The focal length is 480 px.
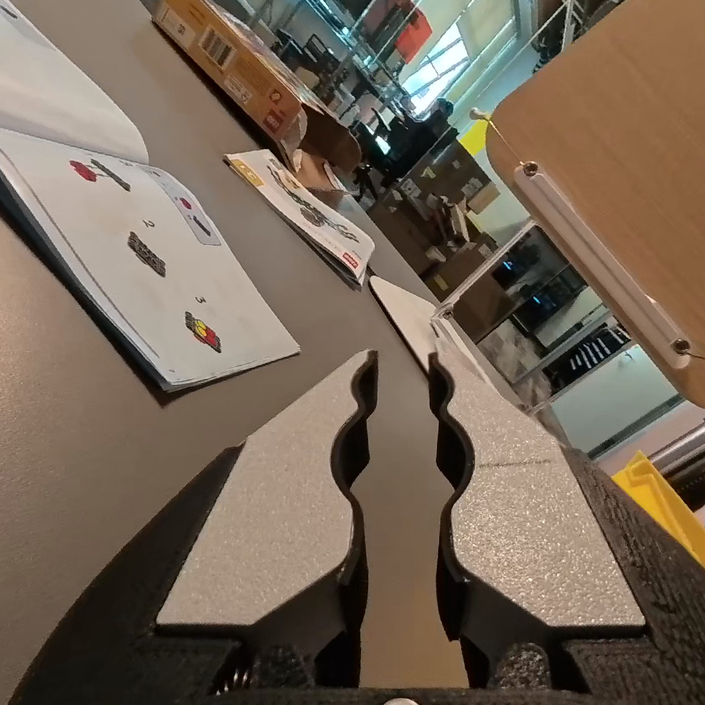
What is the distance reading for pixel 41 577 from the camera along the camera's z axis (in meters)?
0.118

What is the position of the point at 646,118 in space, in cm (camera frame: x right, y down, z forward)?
(25.4, -19.7, 40.0)

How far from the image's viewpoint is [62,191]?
0.700 ft

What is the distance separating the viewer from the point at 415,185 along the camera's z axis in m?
4.024

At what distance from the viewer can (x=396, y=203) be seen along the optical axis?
9.850 feet

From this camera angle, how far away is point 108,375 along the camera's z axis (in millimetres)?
175

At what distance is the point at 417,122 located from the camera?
3.942 m

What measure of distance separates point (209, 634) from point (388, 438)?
22.3 cm

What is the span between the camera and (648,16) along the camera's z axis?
0.414 metres

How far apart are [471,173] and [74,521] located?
4.252 m

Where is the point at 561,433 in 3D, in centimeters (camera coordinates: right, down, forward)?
(198.1, 76.9, 418.2)

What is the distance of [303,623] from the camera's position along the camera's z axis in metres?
0.065

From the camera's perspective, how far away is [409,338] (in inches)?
16.53

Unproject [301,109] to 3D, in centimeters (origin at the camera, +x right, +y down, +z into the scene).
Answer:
(-4.0, -21.8, 46.9)
